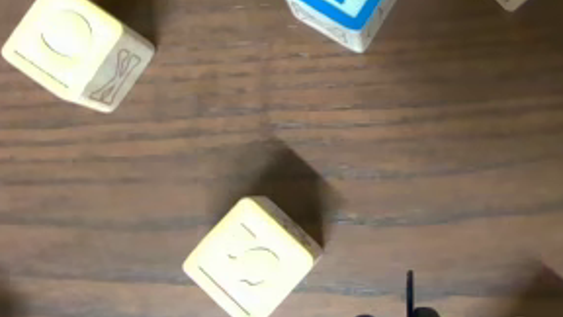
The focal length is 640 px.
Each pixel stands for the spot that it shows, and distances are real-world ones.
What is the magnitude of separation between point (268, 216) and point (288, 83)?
2.20 inches

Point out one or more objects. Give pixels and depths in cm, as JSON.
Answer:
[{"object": "yellow block", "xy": [255, 259], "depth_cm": 19.8}]

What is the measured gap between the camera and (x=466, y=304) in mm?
216

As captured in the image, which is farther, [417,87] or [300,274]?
[417,87]

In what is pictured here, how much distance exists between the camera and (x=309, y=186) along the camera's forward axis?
0.745ft

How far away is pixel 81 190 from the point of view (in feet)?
0.789

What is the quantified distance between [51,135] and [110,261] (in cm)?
5.0

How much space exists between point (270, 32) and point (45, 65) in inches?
2.94

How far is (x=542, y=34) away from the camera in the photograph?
0.217 m

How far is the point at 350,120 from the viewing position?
22.6 cm

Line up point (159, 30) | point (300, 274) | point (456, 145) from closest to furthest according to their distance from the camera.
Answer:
1. point (300, 274)
2. point (456, 145)
3. point (159, 30)

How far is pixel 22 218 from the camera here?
0.243 m

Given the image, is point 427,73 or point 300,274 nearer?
point 300,274

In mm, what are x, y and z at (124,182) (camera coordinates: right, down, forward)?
(-55, 8, 238)

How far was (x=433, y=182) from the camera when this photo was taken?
22.0 cm

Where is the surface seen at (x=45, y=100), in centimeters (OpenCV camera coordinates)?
(-8.4, -2.1, 24.5)

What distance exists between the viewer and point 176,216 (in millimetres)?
234

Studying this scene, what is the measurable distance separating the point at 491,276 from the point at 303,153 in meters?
0.079
